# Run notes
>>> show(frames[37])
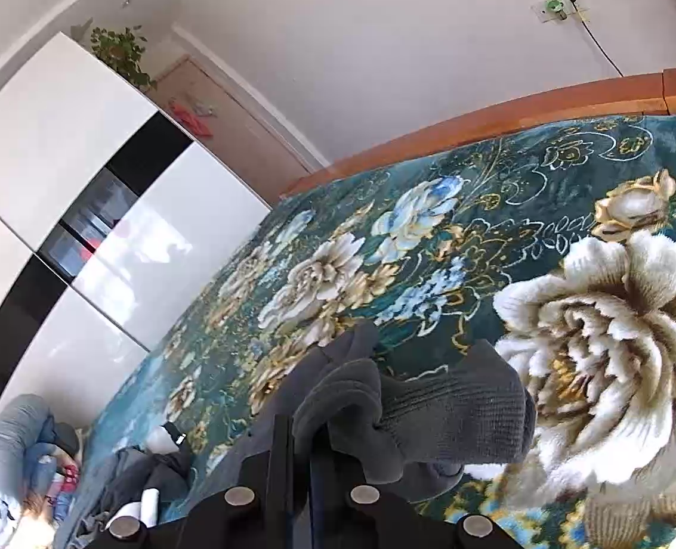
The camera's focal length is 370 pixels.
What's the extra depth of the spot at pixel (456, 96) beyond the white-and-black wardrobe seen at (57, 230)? It's 0.40 meters deeper.
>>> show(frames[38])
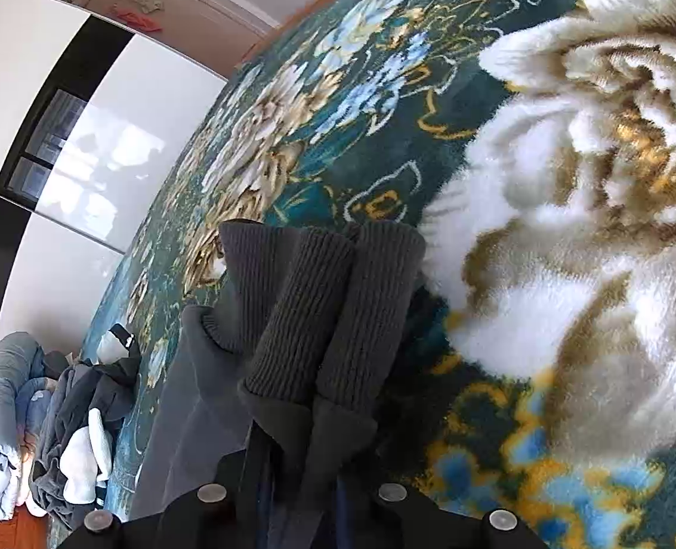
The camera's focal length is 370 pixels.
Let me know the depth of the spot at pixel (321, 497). It's about 0.09 meters away.
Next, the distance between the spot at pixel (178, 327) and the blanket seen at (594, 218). Roughly 0.37 meters.
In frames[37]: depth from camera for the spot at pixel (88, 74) About 1.46 meters.
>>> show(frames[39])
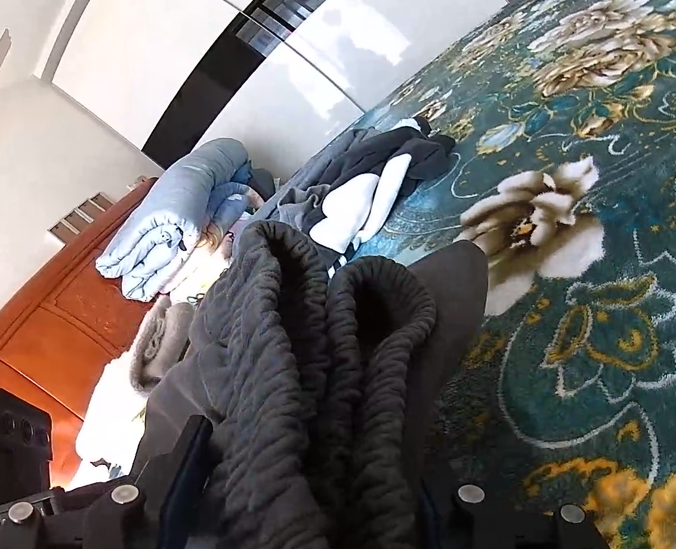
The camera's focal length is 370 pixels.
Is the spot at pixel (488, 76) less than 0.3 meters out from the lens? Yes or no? no
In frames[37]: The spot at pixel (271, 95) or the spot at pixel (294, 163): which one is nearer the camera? The spot at pixel (271, 95) sits closer.
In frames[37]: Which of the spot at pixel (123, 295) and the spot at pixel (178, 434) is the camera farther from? The spot at pixel (123, 295) is deeper.
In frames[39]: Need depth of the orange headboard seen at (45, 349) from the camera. I'd say 0.89 meters.
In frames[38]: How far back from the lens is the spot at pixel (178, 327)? About 0.36 meters.
